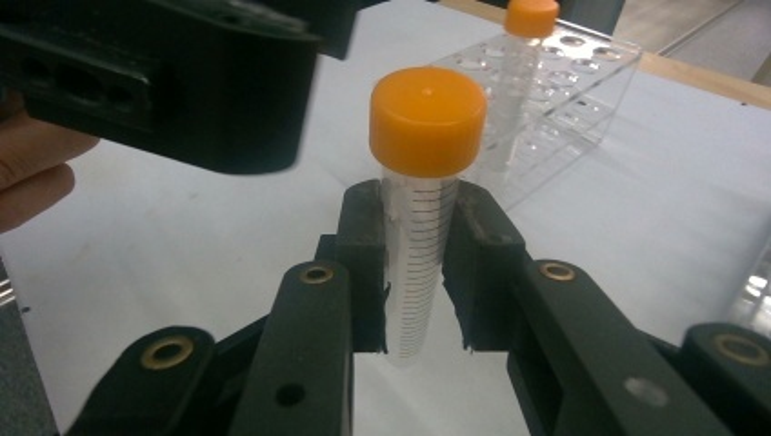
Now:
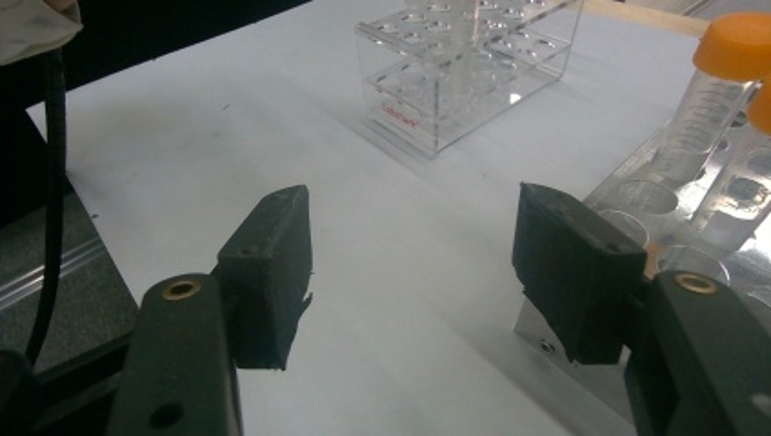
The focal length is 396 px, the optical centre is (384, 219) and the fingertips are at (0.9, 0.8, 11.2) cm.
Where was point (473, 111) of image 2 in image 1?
[513, 188]
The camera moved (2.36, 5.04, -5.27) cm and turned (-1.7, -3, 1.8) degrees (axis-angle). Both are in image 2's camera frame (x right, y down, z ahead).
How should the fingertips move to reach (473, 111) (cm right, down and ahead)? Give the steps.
In image 1: (513, 188)
Lens distortion: small
Without the rotation = (513, 188) rotated by (1.7, 3, -1.8) degrees = (536, 171)
Shift in x = 536 - 473 = 63 px
Pixels from centre = 536 - 384 = 152 px
Depth = (focal length * move right - pixels from centre * move ahead) / shift = (396 * 2.36 - 152 * (-5.27)) / 63 = (934.56 - (-801.04)) / 63 = 1735.6 / 63 = 27.5 cm
Right of the camera = (x - centre x) * depth / focal length = (473 - 384) * 27.5 / 396 = 6.2 cm
Down from the camera = (y - centre y) * depth / focal length = (111 - 219) * 27.5 / 396 = -7.5 cm
Offset = (right, down, depth) - fingertips = (6.2, -7.5, 27.5) - (0.9, 0.8, 11.2) = (5.3, -8.3, 16.3) cm
Would the fingertips close on that exact spot? no
